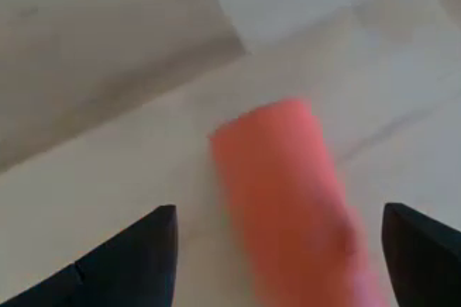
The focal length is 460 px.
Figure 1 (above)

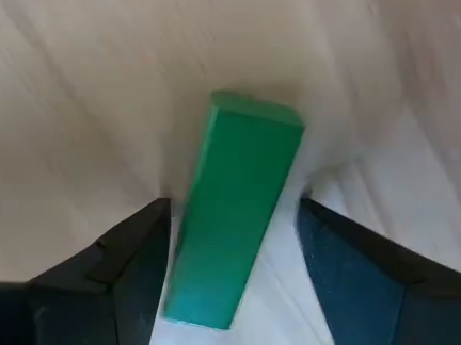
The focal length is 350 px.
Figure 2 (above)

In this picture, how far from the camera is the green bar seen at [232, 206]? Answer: 3.6 inches
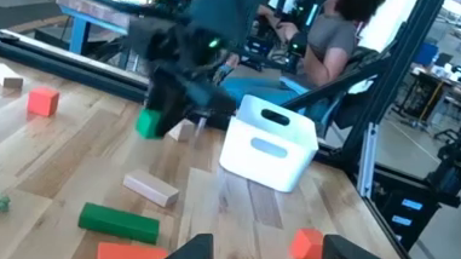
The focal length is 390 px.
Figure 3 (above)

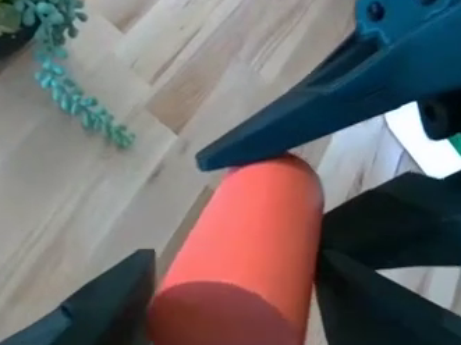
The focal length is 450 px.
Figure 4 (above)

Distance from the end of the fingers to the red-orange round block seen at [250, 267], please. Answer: 1.2 inches
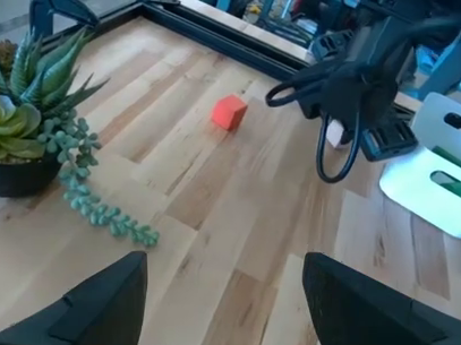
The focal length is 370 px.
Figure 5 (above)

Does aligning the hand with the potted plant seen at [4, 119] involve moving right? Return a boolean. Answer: false
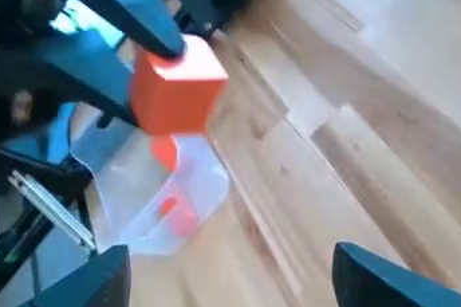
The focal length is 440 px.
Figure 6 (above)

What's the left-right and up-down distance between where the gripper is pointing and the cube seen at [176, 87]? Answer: 0.7 inches to the left, 1.2 inches up
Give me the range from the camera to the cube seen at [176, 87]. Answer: 6.8 inches
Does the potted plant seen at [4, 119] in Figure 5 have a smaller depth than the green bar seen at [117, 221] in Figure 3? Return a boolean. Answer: true
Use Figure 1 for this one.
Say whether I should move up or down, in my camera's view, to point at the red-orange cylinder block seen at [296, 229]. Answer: down
